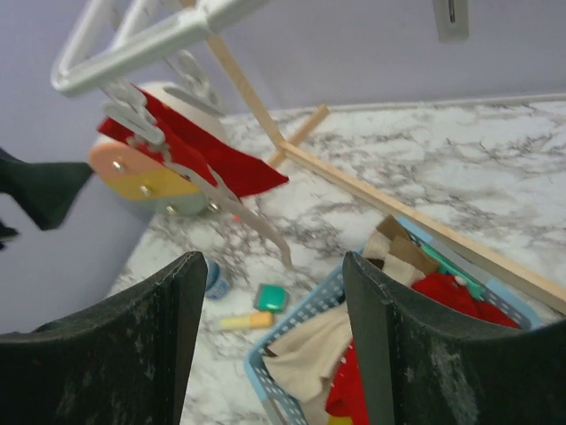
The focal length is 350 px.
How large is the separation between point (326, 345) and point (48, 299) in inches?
24.91

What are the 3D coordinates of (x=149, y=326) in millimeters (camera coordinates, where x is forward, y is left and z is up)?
(88, 35, -28)

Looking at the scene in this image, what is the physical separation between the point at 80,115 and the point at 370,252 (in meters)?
0.69

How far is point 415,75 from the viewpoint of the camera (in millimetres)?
642

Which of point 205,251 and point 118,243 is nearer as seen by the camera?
point 205,251

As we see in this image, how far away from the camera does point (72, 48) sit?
0.29m

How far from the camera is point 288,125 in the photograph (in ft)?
2.72

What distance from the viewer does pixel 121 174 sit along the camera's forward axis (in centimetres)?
67.9

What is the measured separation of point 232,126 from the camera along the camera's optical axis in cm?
93.3

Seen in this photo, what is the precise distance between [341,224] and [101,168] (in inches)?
18.78

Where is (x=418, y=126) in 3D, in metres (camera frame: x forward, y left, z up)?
(0.650, -0.251, 0.167)

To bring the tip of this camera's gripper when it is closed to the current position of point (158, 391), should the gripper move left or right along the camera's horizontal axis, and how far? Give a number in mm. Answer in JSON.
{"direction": "left", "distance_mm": 29}

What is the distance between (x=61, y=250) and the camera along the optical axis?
75.0cm

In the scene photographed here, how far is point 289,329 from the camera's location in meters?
0.48

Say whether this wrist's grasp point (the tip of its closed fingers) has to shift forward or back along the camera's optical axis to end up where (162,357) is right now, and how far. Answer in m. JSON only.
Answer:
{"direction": "back", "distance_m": 0.052}

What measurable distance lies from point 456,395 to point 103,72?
27.6cm

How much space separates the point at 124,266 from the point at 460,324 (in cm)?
91.6

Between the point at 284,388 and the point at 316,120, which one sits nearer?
the point at 284,388

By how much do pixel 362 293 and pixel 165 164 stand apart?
0.819 ft

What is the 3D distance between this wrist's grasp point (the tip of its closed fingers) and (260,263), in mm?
505

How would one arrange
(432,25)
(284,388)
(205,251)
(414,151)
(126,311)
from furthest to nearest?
1. (205,251)
2. (414,151)
3. (432,25)
4. (284,388)
5. (126,311)

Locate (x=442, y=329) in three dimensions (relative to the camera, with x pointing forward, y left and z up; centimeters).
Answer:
(6.6, -3.0, -2.2)

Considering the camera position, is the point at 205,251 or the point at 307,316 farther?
the point at 205,251

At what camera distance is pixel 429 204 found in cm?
55.6

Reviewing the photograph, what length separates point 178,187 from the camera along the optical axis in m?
0.69

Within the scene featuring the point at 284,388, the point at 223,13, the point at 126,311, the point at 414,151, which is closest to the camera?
the point at 126,311

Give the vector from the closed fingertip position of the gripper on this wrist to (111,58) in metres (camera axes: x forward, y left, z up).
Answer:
(0.086, 0.113, 0.126)
